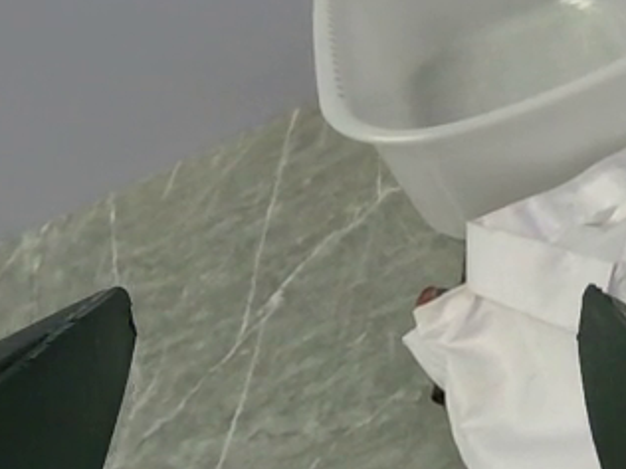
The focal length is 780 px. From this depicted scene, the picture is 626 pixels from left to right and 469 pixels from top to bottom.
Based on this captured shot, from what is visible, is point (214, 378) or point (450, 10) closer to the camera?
point (214, 378)

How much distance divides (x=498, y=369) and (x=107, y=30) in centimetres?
54.0

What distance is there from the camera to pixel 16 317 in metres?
0.847

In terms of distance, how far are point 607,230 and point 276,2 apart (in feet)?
1.468

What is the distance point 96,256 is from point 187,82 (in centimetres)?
21.0

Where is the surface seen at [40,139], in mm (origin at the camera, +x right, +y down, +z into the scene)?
(-299, -106, 882)

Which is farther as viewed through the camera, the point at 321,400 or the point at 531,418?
the point at 321,400

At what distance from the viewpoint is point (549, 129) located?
0.507 metres

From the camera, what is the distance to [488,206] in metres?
0.574

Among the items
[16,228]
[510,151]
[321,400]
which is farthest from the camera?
[16,228]

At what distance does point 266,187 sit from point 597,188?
37.1 centimetres

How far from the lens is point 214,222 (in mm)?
800

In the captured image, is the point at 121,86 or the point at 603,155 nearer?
the point at 603,155

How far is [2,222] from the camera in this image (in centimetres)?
95.4

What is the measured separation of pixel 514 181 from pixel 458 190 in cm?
4.1

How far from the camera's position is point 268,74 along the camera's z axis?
2.777ft

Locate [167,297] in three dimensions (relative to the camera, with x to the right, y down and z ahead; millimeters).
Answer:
(-137, 60, 756)

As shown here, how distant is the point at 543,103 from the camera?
484 mm

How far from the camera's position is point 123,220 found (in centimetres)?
87.9

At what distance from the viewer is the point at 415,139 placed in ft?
1.674

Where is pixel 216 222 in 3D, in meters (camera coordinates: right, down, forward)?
(-0.096, -0.013, 0.798)

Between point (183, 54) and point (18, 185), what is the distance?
10.19 inches

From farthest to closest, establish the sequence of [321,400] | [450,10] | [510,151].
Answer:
1. [450,10]
2. [321,400]
3. [510,151]
